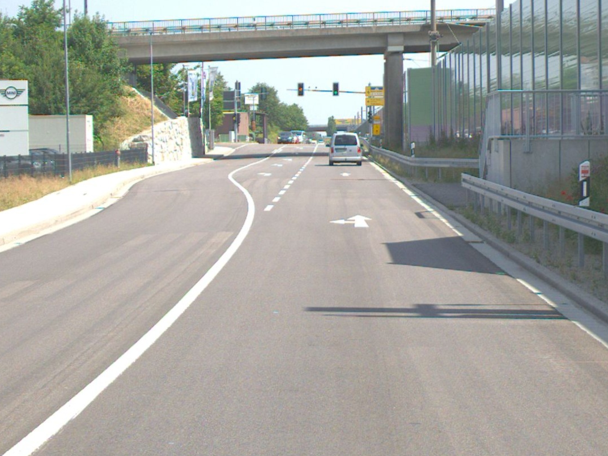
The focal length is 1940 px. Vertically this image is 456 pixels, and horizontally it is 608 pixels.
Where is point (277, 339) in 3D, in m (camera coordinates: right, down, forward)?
(-0.22, 0.92, 16.16)

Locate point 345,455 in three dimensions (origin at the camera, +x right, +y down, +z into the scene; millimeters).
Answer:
(218, 1173, 10122)

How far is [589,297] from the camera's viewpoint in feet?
66.0

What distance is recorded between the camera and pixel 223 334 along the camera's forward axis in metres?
16.4

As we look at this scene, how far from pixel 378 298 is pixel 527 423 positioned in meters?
8.86

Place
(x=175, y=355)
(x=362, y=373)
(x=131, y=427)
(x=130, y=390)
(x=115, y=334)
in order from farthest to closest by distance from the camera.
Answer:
(x=115, y=334), (x=175, y=355), (x=362, y=373), (x=130, y=390), (x=131, y=427)

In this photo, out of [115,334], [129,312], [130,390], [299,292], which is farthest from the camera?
[299,292]

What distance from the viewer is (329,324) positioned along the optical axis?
17.4 meters

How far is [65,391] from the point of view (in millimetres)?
12788

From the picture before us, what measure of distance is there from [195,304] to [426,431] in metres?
8.38

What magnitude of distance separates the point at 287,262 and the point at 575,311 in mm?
7915

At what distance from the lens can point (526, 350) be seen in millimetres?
15335

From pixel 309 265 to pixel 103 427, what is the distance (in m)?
14.1

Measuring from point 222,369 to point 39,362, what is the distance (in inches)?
61.4

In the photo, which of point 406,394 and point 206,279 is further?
point 206,279

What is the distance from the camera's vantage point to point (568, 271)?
77.9 ft

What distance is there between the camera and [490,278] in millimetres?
23132

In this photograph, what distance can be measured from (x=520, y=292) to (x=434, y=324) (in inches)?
153

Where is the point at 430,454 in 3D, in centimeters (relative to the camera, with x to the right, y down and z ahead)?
(66, 118, 1018)

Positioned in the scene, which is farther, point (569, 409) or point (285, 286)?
point (285, 286)

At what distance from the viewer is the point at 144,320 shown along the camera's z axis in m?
17.9

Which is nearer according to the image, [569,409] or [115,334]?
[569,409]

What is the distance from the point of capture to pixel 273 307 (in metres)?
19.2
